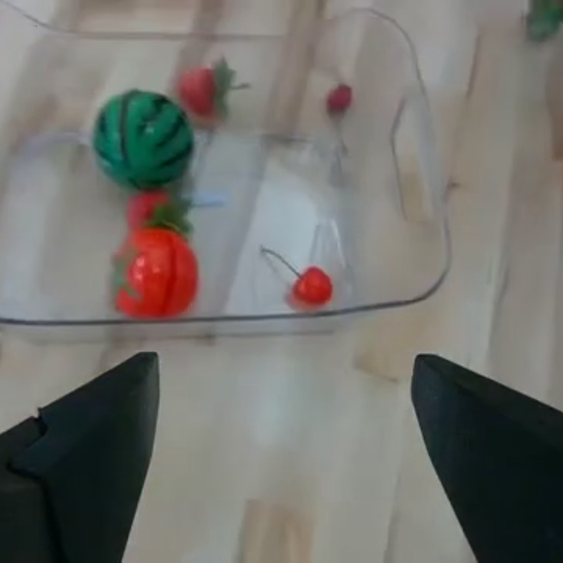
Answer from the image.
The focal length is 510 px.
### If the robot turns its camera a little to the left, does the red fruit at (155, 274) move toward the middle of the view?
Yes

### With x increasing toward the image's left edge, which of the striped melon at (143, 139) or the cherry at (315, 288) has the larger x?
The striped melon

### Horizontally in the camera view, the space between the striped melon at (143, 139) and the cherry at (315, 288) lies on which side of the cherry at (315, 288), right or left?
Left

